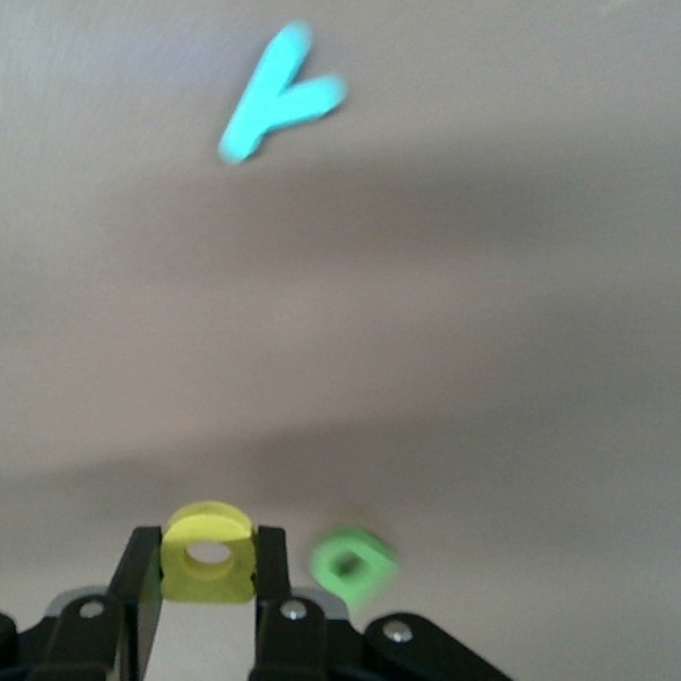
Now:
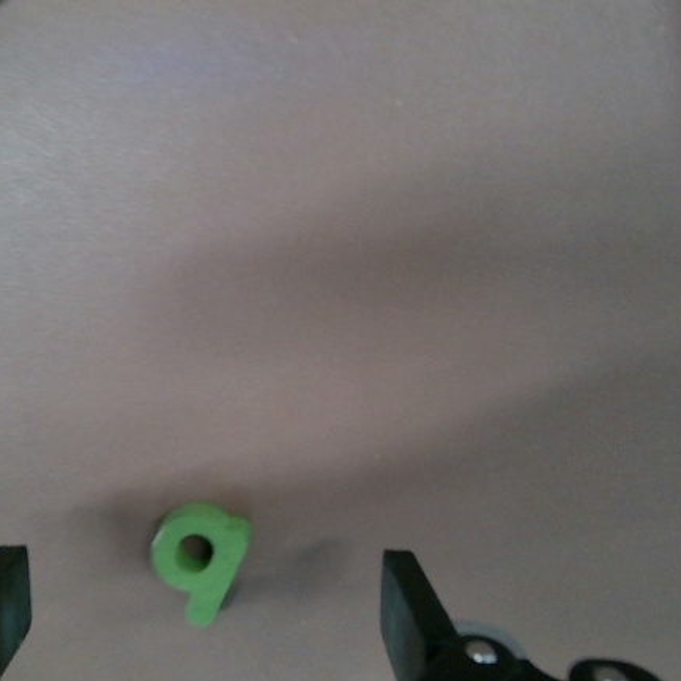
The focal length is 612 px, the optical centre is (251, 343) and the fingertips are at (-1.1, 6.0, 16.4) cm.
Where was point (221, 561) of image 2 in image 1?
[371, 572]
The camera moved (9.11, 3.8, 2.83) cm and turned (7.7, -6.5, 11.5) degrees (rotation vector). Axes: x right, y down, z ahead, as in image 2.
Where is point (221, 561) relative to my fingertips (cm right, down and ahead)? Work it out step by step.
In image 1: (371, 572)
Lens distortion: small
With the camera's turn undone = (371, 572) rotated by (-7.7, 6.5, -11.5) degrees = (511, 641)
Disparity in x = 511 - 221 = 290 px
Pixels from centre = 511 - 251 = 260 px
Depth = (focal length * move right - pixels from centre * move ahead) / disparity = (612 * 9.11 - 260 * 2.83) / 290 = (5575.32 - 735.8) / 290 = 4839.52 / 290 = 16.7 cm
Right of the camera = (x - centre x) * depth / focal length = (221 - 251) * 16.7 / 612 = -0.8 cm
Down from the camera = (y - centre y) * depth / focal length = (561 - 343) * 16.7 / 612 = 5.9 cm
From the fingertips = (right, down, depth) - fingertips = (-0.8, 5.9, 16.7) - (-1.1, 6.0, 16.4) = (0.3, -0.1, 0.3) cm
If I closed now, would that point be between the fingertips? yes
